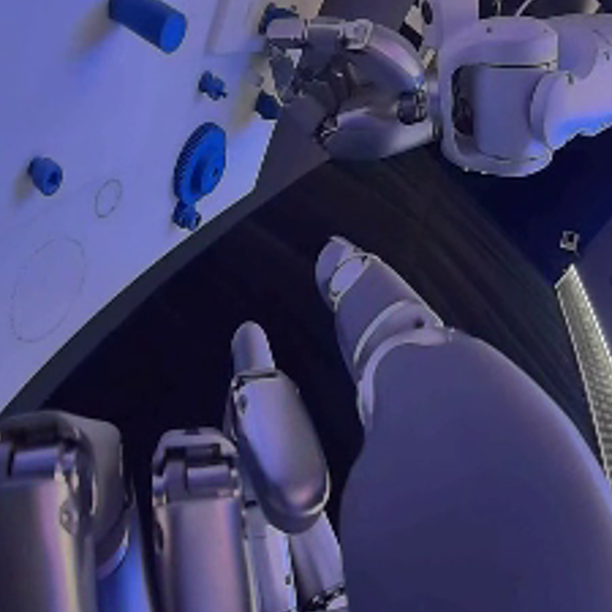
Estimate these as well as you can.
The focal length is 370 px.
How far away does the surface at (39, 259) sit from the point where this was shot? 19.4cm.
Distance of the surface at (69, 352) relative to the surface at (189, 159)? 15.6cm.
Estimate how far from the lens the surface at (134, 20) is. 14.2cm.
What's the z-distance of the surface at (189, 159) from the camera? 28.6cm.
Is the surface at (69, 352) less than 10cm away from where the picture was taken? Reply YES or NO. NO.
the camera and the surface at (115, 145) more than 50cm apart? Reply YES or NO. NO.
